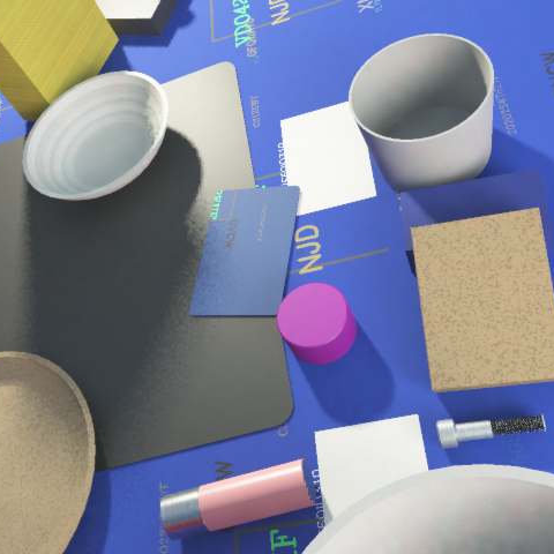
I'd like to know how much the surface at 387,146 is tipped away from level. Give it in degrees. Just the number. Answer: 85
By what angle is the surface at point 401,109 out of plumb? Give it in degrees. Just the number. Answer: 6
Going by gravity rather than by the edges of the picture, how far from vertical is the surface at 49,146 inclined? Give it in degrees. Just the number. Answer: 41
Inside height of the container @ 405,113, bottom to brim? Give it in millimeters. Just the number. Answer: 50
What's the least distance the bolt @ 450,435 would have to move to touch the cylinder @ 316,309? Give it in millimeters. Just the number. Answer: 60
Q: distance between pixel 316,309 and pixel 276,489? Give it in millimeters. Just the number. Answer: 91
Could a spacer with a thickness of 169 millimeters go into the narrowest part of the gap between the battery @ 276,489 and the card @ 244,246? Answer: No
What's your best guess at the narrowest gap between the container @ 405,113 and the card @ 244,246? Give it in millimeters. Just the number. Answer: 46
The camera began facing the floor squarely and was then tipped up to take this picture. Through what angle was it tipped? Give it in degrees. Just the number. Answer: 35
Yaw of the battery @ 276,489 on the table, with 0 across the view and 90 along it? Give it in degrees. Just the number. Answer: 10
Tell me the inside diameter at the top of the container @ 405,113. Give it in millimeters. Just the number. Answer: 70
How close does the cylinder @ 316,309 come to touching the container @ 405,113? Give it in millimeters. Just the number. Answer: 72
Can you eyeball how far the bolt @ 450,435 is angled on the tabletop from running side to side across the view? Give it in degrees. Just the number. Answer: 2
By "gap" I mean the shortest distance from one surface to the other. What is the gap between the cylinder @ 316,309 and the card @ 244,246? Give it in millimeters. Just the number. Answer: 8
